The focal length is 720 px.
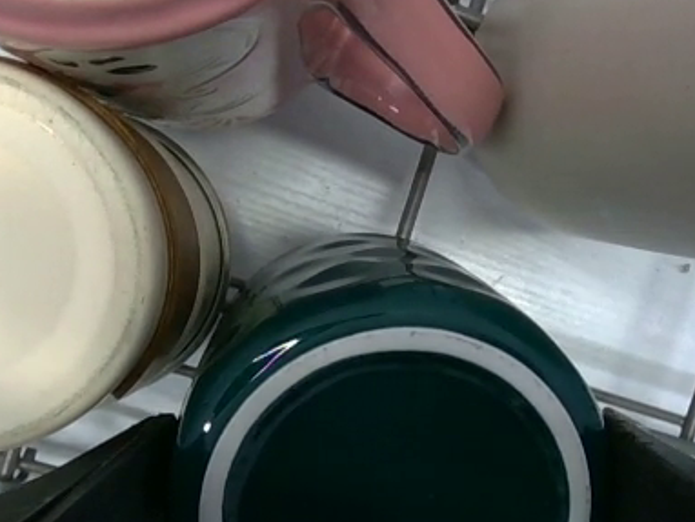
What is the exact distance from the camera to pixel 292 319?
0.402 feet

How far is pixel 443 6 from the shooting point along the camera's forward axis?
0.132 meters

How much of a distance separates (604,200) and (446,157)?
0.112m

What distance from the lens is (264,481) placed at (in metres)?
0.120

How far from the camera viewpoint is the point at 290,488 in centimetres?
12.0

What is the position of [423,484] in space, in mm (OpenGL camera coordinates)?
(13, -39, -122)

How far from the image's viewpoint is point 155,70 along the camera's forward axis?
11.6cm

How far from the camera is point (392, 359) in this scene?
12.0 centimetres

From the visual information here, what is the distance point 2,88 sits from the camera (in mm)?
116

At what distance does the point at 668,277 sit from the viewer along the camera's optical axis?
0.841ft

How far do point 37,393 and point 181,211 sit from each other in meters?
0.043

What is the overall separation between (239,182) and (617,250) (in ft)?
0.445

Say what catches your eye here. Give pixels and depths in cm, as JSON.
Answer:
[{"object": "upturned dark teal cup", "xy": [392, 490], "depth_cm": 12.2}]

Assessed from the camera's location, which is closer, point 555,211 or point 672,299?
point 555,211

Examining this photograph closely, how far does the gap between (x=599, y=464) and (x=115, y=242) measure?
92 mm

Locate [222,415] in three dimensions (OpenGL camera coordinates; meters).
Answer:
(-0.021, -0.026, -0.119)

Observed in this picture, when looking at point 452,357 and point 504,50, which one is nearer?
point 452,357

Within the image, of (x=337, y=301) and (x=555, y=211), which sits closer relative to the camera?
(x=337, y=301)
